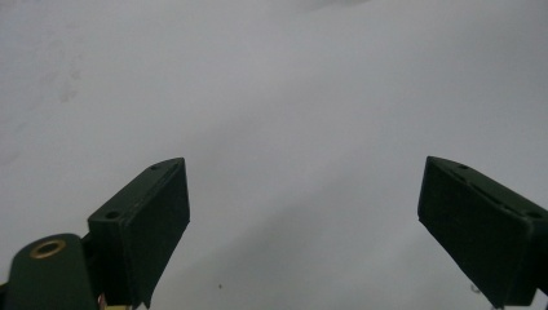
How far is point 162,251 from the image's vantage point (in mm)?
79

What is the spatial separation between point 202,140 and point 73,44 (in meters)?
0.164

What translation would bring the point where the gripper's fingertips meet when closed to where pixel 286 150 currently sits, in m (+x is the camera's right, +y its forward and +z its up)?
(-0.002, 0.058, 0.010)

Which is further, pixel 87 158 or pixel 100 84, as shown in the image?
pixel 100 84

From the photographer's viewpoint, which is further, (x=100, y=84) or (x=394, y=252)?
(x=100, y=84)

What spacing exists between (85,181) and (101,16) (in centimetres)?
17.9

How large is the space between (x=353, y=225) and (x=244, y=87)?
120 millimetres

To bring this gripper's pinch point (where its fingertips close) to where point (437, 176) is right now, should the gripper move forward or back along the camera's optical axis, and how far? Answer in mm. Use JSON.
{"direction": "back", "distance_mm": 26}

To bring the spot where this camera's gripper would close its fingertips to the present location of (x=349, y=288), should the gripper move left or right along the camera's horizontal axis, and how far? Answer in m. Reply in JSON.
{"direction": "right", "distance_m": 0.025}

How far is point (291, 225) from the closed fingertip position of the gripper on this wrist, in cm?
4.5

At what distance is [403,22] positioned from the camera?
23.3 cm

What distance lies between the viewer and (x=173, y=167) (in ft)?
0.293

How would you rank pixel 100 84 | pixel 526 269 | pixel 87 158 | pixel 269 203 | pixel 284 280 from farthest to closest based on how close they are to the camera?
pixel 100 84 > pixel 87 158 > pixel 269 203 > pixel 284 280 > pixel 526 269

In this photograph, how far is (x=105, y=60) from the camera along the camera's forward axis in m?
0.226

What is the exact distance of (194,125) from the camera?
185 mm

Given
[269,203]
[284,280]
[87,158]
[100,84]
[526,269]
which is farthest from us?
[100,84]

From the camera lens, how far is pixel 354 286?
0.130 metres

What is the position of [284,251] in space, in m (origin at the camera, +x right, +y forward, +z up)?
(0.005, 0.140, -0.048)

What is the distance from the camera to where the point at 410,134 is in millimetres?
174

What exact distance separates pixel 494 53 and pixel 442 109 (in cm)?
7.6

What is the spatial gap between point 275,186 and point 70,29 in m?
0.244

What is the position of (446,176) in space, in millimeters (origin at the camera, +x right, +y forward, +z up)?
(51, 83, -6)

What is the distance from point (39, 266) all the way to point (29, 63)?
9.79 inches

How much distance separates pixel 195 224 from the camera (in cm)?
15.0

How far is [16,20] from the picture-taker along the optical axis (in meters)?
0.261

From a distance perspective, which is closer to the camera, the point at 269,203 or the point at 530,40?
the point at 269,203

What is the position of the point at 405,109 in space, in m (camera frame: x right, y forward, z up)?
(0.087, 0.185, 0.031)
